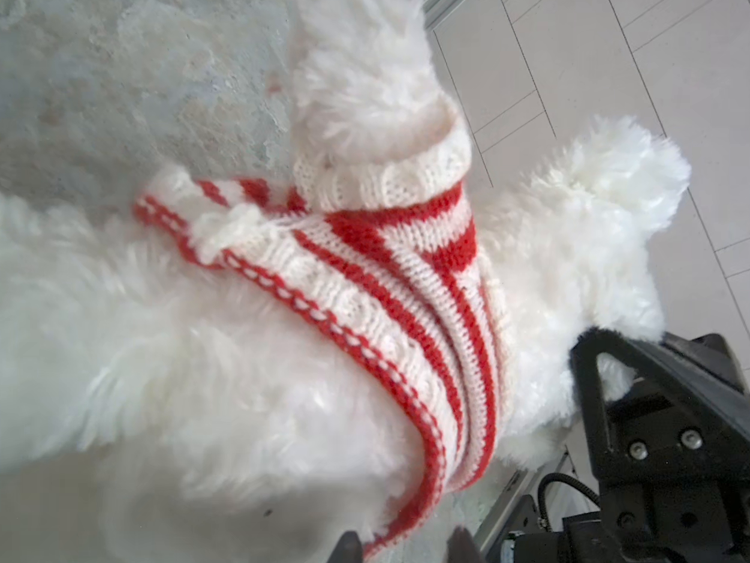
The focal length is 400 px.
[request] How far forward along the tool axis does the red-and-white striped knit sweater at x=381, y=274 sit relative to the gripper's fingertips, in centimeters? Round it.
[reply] 3
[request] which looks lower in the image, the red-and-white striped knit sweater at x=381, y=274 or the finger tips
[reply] the finger tips
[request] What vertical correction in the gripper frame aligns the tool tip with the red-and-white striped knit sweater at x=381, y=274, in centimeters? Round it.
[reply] up by 5
